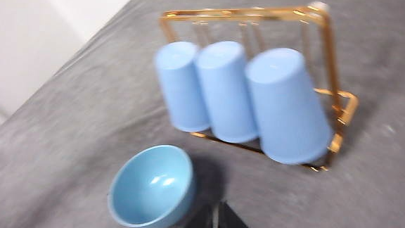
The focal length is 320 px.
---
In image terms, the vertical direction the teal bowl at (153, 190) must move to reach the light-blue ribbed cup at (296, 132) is up.
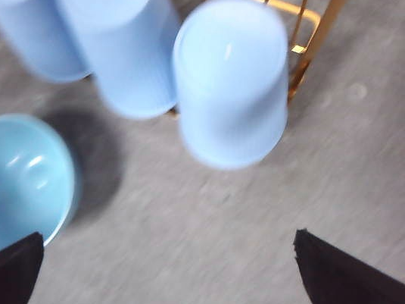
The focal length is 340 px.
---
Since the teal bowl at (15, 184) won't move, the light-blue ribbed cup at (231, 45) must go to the left in the image to meet it.
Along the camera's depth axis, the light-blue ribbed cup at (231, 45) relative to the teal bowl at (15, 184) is closer.
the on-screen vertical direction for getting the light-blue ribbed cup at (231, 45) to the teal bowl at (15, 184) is down
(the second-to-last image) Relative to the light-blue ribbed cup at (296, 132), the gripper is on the left.
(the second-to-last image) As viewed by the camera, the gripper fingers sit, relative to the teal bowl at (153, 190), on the right.
